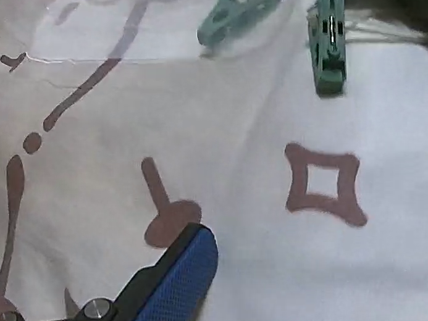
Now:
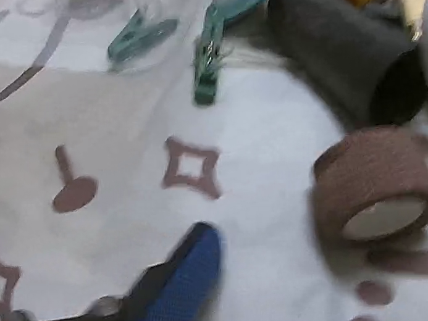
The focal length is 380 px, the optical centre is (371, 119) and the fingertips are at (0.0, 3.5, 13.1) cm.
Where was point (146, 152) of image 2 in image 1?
[261, 163]
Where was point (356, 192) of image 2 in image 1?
out of view
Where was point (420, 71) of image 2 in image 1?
out of view
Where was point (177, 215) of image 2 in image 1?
[312, 249]
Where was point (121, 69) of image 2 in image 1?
[216, 54]
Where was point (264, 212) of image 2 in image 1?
[425, 241]
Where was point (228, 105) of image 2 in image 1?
[360, 94]
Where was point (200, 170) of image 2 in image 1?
[336, 185]
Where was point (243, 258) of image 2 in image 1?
[403, 307]
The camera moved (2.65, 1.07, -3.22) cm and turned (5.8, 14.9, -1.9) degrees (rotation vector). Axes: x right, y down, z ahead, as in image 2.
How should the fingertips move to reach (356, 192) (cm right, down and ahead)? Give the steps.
Match in image 1: out of view, so can't triangulate
Depth by eye ≈ 11.4 cm
Right of the camera = (x − centre x) × depth / focal length = (356 − 371) × 11.4 / 380 = -0.5 cm
Down from the camera = (y − centre y) × depth / focal length = (192 − 119) × 11.4 / 380 = 2.2 cm
From the fingertips = (right, down, depth) − fingertips = (-0.5, 2.2, 11.4) − (0.0, 3.5, 13.1) = (-0.5, -1.3, -1.7) cm
Would the fingertips close on that exact spot? maybe
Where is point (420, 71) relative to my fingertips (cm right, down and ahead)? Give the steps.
Match in image 1: out of view, so can't triangulate
Depth by eye ≈ 17.6 cm
Right of the camera = (x − centre x) × depth / focal length = (420 − 371) × 17.6 / 380 = 2.3 cm
Down from the camera = (y − centre y) × depth / focal length = (71 − 119) × 17.6 / 380 = -2.2 cm
From the fingertips = (right, down, depth) − fingertips = (2.3, -2.2, 17.6) − (0.0, 3.5, 13.1) = (2.3, -5.7, 4.5) cm
Would the fingertips close on that exact spot? no
